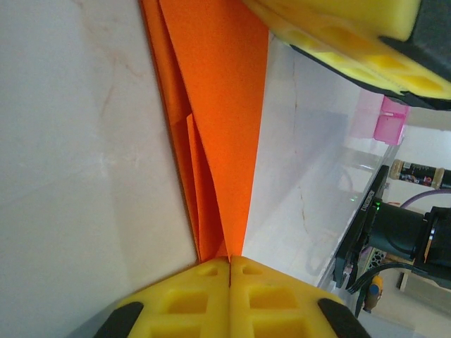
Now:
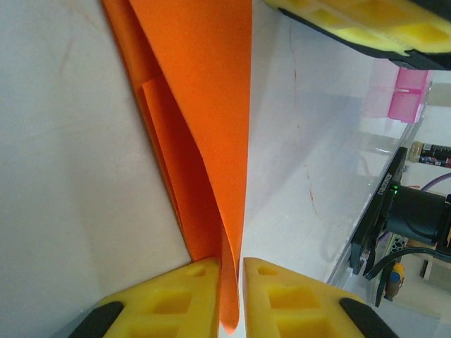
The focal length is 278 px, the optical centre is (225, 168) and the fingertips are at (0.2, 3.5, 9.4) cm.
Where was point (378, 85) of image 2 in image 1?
[365, 108]
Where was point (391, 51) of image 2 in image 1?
[388, 90]
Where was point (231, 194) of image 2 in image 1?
[236, 215]
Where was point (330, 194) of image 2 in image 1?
[319, 211]
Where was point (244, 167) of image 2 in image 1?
[249, 193]
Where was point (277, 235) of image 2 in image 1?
[272, 252]
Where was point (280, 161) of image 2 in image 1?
[279, 184]
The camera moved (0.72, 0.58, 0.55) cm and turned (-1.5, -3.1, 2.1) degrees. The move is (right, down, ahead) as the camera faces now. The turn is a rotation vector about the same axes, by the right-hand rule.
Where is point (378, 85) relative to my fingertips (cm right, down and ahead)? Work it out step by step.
Same point in image 1: (365, 108)
Lens distortion: small
Corrected for the turn = (365, 108) rotated by (1.5, 3.1, -2.1) degrees = (383, 93)
Parallax in y = 93 - 85 = 8 px, too small to triangulate
Estimated depth: about 21.2 cm
Right of the camera = (x - centre x) * depth / focal length = (378 - 225) * 21.2 / 278 = 11.7 cm
Down from the camera = (y - centre y) * depth / focal length = (85 - 168) * 21.2 / 278 = -6.3 cm
From the fingertips = (right, down, depth) - fingertips = (11.7, -6.3, 21.2) - (0.2, 3.5, 9.4) = (11.5, -9.8, 11.8) cm
Would closing now pinch that exact spot? no
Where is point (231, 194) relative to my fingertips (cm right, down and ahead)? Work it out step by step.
Same point in image 1: (236, 215)
Lens distortion: small
Corrected for the turn = (236, 215) rotated by (1.5, 3.1, -2.1) degrees = (253, 207)
Parallax in x = 253 - 231 = 22 px
Pixels from centre = 253 - 225 = 28 px
Depth = (focal length * move right - pixels from centre * move ahead) / parallax = (278 * 0.72 - 28 * 0.55) / 22 = (200.16 - 15.4) / 22 = 184.76 / 22 = 8.4 cm
Right of the camera = (x - centre x) * depth / focal length = (231 - 225) * 8.4 / 278 = 0.2 cm
Down from the camera = (y - centre y) * depth / focal length = (194 - 168) * 8.4 / 278 = 0.8 cm
From the fingertips = (right, down, depth) - fingertips = (0.2, 0.8, 8.4) - (0.2, 3.5, 9.4) = (0.0, -2.7, -1.0) cm
Would closing now pinch that exact spot? no
